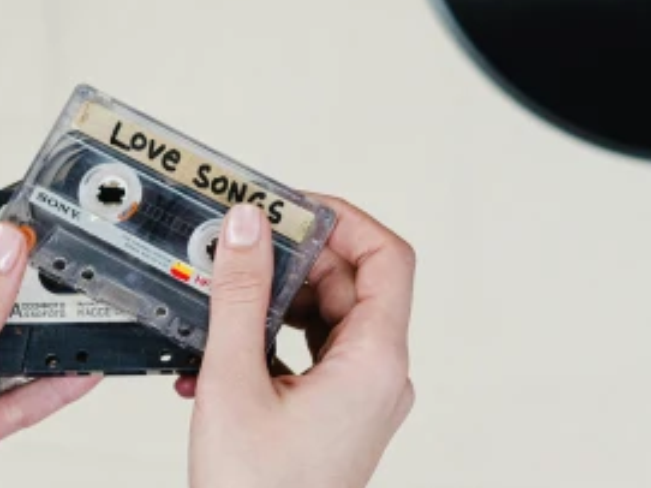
Checking: how far is the point at (582, 344) from my camera right now? A rough figure will do.
Answer:
Around 39 inches.
Which has the larger depth value, the point at (604, 477) or the cassette tape near (152, 217)?
Answer:
The point at (604, 477).
Guess how far the point at (311, 92) is from the lens. A rough figure will do.
Answer:
Around 40 inches.
